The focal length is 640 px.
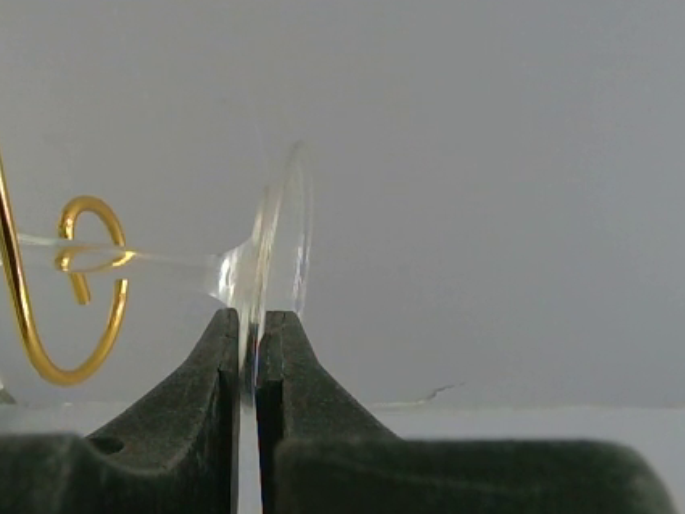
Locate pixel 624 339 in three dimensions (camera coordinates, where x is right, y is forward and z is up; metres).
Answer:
(0.202, 0.478, -0.059)

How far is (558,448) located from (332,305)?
438mm

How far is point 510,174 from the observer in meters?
0.383

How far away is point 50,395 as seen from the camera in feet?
1.930

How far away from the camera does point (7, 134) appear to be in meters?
0.373

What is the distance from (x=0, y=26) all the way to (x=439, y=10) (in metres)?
0.233

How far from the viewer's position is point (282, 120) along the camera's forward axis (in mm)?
362

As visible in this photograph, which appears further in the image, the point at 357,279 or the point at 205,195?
the point at 357,279

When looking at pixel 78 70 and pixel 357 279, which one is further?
pixel 357 279

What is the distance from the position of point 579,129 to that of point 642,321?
17.3 centimetres

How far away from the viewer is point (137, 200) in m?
0.408

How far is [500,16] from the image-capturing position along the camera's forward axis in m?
0.317

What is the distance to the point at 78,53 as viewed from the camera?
33.5 cm

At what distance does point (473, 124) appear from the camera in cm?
36.1

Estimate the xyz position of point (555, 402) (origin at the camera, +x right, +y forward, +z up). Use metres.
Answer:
(0.171, 0.534, -0.117)

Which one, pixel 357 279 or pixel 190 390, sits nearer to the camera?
pixel 190 390

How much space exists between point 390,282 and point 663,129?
191 mm

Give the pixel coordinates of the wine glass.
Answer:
(242,276)

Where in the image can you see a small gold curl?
(92, 250)
